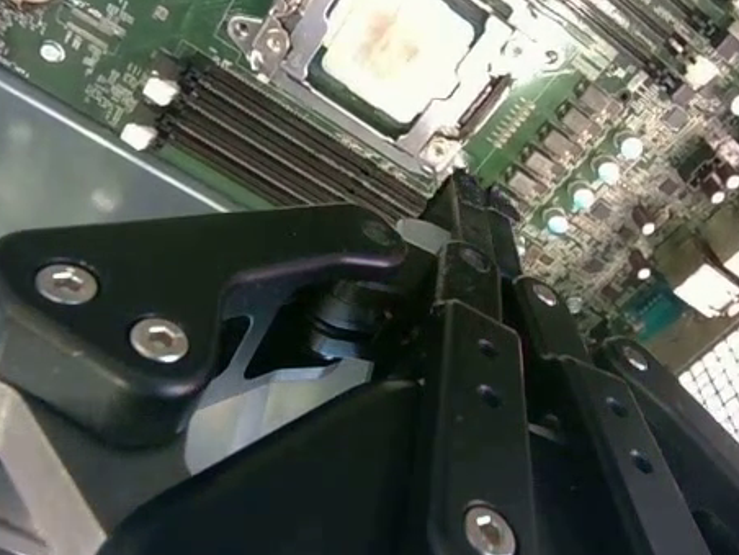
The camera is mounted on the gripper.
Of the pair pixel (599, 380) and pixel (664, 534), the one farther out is pixel (599, 380).
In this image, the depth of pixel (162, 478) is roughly 7cm.
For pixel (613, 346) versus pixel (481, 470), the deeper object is pixel (613, 346).
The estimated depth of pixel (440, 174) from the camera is 25cm.
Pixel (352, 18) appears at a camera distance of 21cm.
